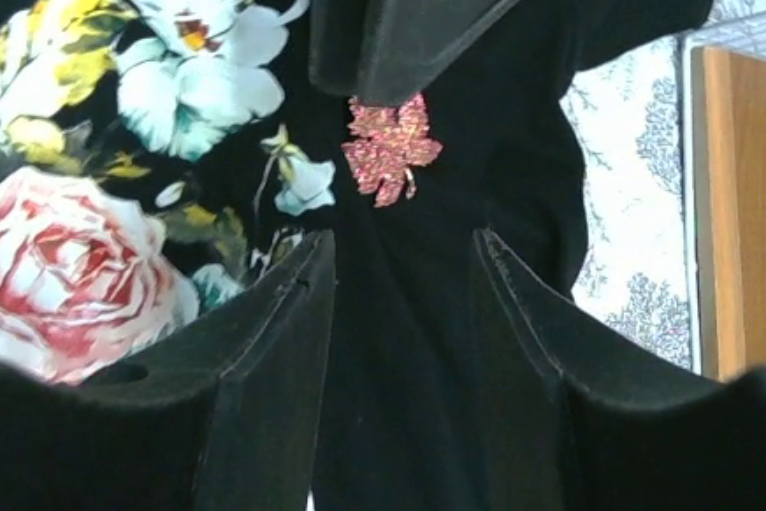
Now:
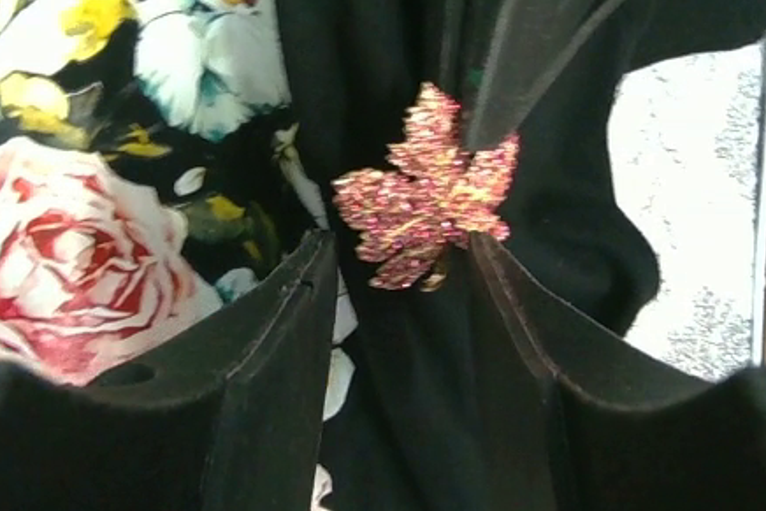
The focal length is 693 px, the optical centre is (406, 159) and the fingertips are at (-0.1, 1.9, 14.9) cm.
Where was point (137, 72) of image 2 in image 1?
[121, 111]
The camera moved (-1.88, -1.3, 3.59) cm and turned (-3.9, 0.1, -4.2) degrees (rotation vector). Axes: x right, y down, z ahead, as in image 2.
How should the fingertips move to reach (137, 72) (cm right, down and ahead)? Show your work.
In image 1: (121, 111)
Lens distortion: small
Without the rotation = (121, 111) rotated by (3.9, -0.1, 4.2) degrees = (123, 42)
Disparity in y = 42 − 72 = -30 px
Pixels from centre = 42 − 159 = -117 px
Depth = (focal length × move down − pixels from centre × move ahead) / disparity = (693 × (-1.3) − (-117) × 3.59) / (-30) = (-900.9 − (-420.03)) / (-30) = -480.87 / (-30) = 16.0 cm
Right of the camera = (x − centre x) × depth / focal length = (137 − 406) × 16.0 / 693 = -6.2 cm
Down from the camera = (y − centre y) × depth / focal length = (72 − 159) × 16.0 / 693 = -2.0 cm
Offset = (right, down, depth) − fingertips = (-6.2, -2.0, 16.0) − (-0.1, 1.9, 14.9) = (-6.1, -3.9, 1.1) cm
Between the fingers? no
